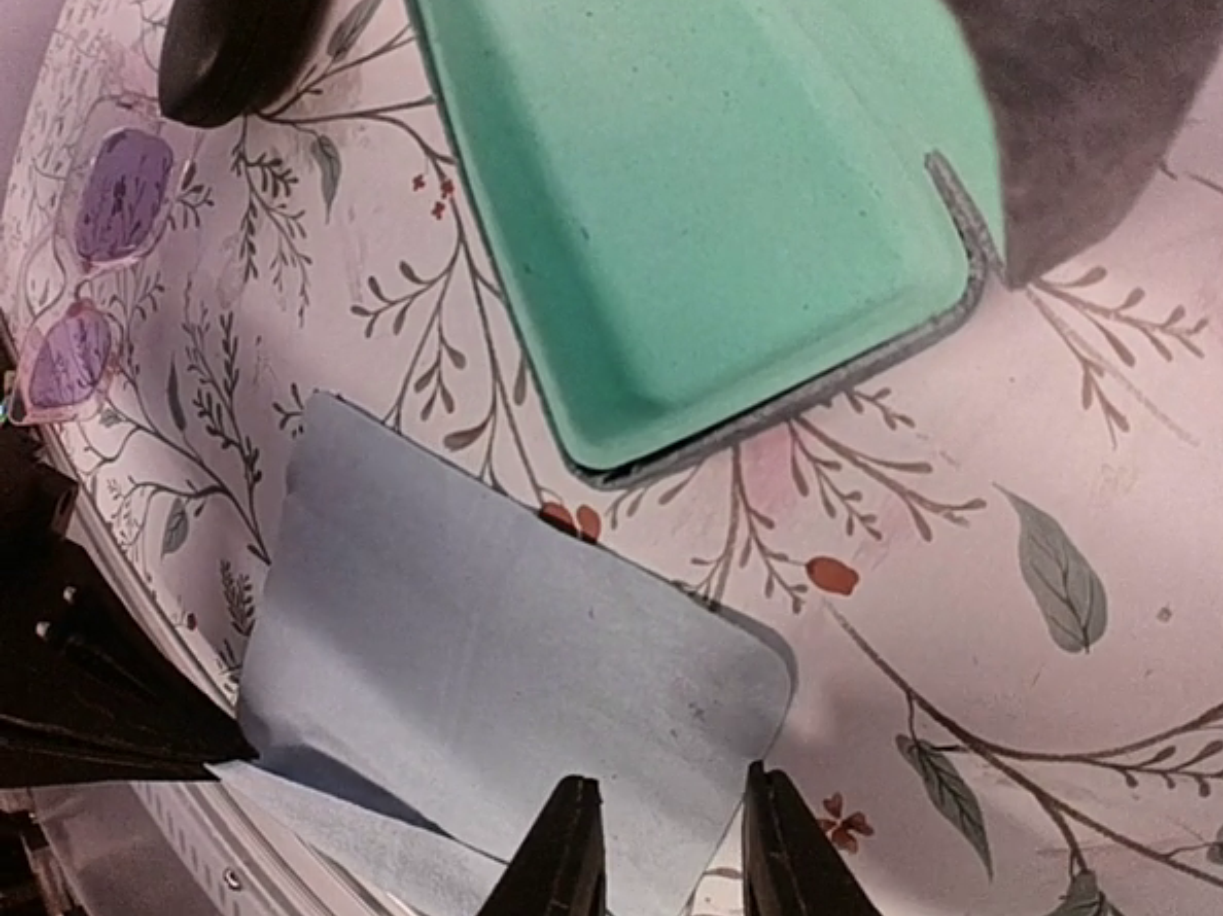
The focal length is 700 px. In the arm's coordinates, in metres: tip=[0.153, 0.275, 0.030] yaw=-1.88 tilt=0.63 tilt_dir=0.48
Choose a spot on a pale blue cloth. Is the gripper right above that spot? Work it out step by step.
Pale blue cloth: at (449, 657)
Spot straight below the gripper: (730, 743)
Error right in the picture ≈ -0.064 m
Error up in the picture ≈ 0.007 m
Picture right, in the arm's axes = (cos(yaw), sin(yaw)) = (cos(-1.88), sin(-1.88)) = (-0.304, -0.953)
Picture up, in the arm's axes = (-sin(yaw), cos(yaw)) = (0.953, -0.304)
Move = error right · picture right + error up · picture up = -0.064 · (-0.304, -0.953) + 0.007 · (0.953, -0.304) = (0.026, 0.059) m
New position = tip + move = (0.153, 0.275) + (0.026, 0.059) = (0.179, 0.334) m
Length of the move = √(0.026² + 0.059²) = 0.064 m
Lined up (within 0.02 m)? 0.064 ≥ 0.02, so no
